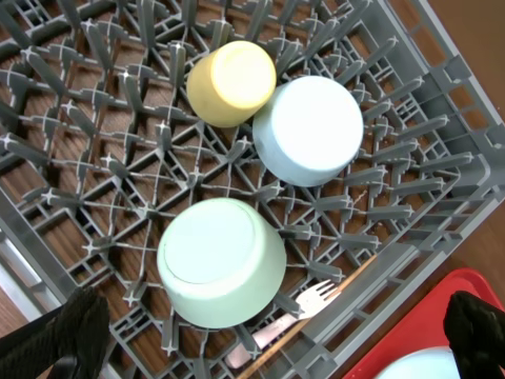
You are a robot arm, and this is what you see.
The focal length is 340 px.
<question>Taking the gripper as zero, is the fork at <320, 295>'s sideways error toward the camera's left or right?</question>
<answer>right</answer>
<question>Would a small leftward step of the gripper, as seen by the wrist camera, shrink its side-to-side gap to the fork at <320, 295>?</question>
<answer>no</answer>
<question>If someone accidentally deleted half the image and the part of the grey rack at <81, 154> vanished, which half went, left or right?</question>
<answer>left</answer>
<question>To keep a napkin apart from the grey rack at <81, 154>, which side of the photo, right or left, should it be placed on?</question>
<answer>right</answer>
